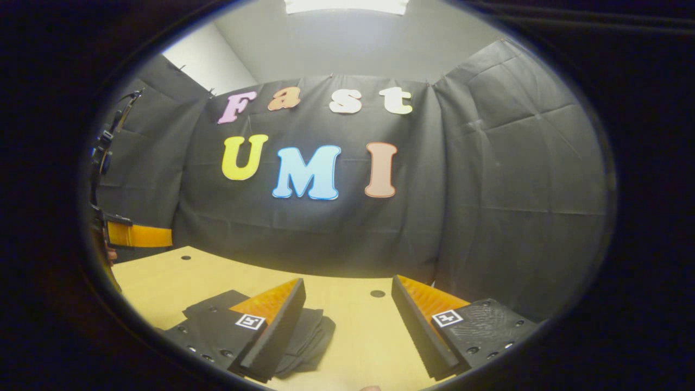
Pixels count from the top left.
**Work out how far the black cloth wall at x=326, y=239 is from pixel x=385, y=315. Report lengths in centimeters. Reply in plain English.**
Going straight from the black cloth wall at x=326, y=239 to pixel x=385, y=315 covers 53.2 cm.

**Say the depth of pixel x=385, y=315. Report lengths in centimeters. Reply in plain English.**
Pixel x=385, y=315 has a depth from the camera of 43.8 cm.

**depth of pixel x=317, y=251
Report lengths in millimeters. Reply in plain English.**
The camera is separated from pixel x=317, y=251 by 892 mm.

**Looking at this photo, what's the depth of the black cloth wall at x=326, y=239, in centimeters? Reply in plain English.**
The estimated depth of the black cloth wall at x=326, y=239 from the camera is 88.6 cm.

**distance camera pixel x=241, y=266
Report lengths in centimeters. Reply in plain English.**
Pixel x=241, y=266 sits 72.5 cm from the camera.

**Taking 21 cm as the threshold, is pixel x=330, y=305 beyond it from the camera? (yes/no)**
Yes

